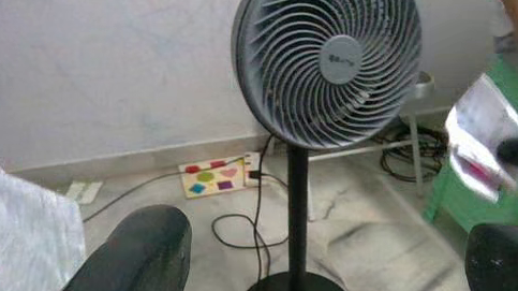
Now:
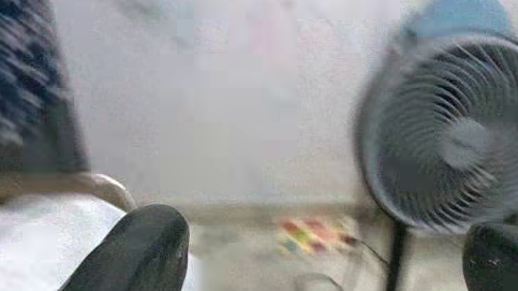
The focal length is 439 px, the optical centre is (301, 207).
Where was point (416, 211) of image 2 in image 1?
[307, 132]
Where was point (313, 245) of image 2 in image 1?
[220, 185]
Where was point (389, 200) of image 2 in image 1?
[279, 124]
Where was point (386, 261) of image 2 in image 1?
[288, 186]
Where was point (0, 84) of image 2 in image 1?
out of view
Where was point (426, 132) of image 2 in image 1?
[304, 51]
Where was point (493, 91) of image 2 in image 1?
[362, 4]
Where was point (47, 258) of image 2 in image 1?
out of view
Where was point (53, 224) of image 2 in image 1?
out of view
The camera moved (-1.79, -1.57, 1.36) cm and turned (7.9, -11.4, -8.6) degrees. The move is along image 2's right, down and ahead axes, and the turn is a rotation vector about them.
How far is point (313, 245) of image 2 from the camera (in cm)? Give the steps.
Same point in image 1: (220, 185)
Lens distortion: small
Without the rotation = (220, 185) rotated by (-7.9, 11.4, 8.6) degrees = (308, 240)
Disparity in x = 308 - 313 = -5 px, too small to triangulate
Estimated depth ≈ 139.6 cm
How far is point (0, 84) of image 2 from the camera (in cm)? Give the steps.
Same point in image 1: out of view, so can't triangulate
Estimated depth ≈ 76.9 cm
